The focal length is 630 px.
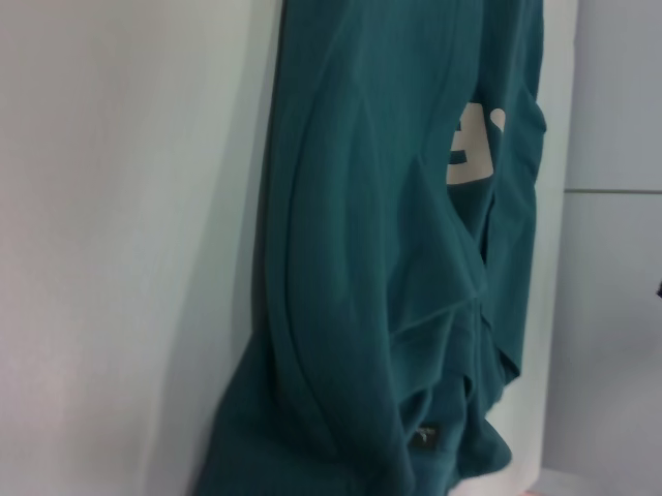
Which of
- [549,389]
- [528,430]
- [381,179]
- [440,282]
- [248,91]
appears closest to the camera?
[248,91]

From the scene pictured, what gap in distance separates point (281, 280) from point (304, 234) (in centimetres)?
1.6

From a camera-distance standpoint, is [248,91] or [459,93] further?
[459,93]

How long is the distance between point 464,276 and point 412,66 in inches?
3.62

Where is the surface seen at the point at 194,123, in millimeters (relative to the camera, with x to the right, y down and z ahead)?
(-33, -33, 161)

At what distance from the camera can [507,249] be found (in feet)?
1.526

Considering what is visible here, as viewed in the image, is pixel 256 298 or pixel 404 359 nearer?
pixel 256 298

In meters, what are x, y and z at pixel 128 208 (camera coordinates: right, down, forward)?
(-0.044, -0.010, 0.142)

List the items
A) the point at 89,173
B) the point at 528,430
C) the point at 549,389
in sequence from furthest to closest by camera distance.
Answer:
the point at 549,389, the point at 528,430, the point at 89,173

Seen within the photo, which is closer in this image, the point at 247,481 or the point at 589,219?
the point at 247,481

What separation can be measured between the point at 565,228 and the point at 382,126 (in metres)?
0.728

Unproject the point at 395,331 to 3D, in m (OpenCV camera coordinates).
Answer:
(0.031, 0.034, 0.270)

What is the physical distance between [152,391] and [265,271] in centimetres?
5.0

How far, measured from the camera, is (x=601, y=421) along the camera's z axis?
83.8 centimetres

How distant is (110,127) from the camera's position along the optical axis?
0.445 feet

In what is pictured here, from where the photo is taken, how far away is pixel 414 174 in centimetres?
26.9

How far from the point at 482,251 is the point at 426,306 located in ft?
0.460

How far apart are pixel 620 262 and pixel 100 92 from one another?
85.1 centimetres

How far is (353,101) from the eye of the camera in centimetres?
20.1

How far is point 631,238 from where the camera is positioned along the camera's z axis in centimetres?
85.5

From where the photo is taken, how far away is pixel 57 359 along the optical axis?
0.418 feet

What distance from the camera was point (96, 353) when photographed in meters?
0.136

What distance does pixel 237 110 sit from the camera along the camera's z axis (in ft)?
0.581
